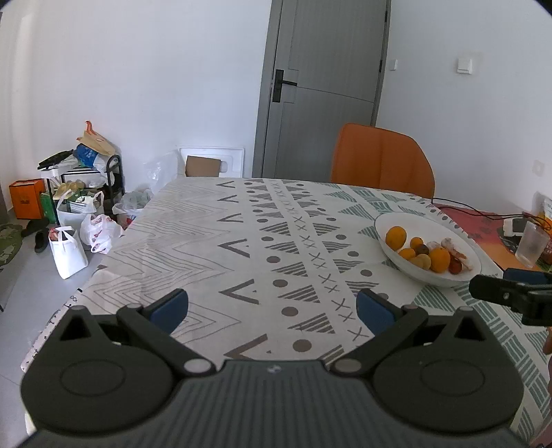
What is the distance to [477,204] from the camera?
0.890 meters

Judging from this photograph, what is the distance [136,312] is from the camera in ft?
0.273

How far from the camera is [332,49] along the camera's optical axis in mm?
1440

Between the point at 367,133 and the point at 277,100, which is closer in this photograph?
the point at 367,133

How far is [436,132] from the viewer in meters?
1.123

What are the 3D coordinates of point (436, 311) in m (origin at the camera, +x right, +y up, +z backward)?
(0.216, -0.107, -0.281)

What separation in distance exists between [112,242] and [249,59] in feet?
4.762

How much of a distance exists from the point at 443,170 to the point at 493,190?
0.355 metres

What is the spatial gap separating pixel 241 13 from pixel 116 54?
91.3 cm

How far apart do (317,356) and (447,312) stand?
0.673 feet

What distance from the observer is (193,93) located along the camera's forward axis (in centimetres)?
149.4

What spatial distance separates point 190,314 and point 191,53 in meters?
1.737

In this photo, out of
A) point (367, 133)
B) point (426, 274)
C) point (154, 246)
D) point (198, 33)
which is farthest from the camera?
point (198, 33)

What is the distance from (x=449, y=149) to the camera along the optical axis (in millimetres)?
1046

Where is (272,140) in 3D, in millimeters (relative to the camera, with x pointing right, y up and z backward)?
(-12, 643, -1739)

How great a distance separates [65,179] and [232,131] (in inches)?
54.07

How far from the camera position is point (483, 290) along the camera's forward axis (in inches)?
5.74

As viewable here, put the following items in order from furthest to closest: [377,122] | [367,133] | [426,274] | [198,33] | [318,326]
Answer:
1. [377,122]
2. [198,33]
3. [367,133]
4. [426,274]
5. [318,326]

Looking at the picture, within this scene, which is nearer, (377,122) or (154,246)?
(154,246)

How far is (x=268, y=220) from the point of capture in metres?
0.430

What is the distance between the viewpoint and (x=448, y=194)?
3.557 ft

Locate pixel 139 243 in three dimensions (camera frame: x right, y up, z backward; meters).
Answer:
(-0.196, -0.018, -0.338)

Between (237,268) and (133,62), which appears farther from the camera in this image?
(133,62)
